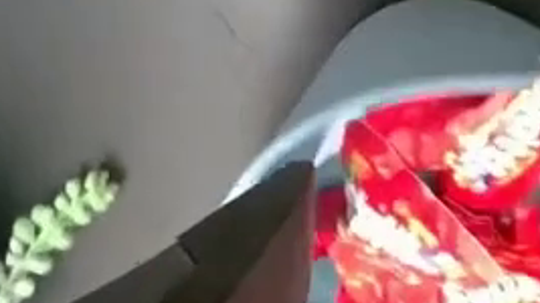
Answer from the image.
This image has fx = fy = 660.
**At what distance from the camera does the plant sprig at (x=39, y=235) appear, in m?**
Approximately 0.308m.

**I'd like to know the distance between point (x=452, y=194) and the plant sprig at (x=39, y=235). (Unit: m)**
Approximately 0.184m.

**Give me the depth of point (x=387, y=174). (Unit: m)**
Approximately 0.220m.

**If I'm looking through this camera, how far away is point (x=130, y=17), in m?**
Approximately 0.251m.

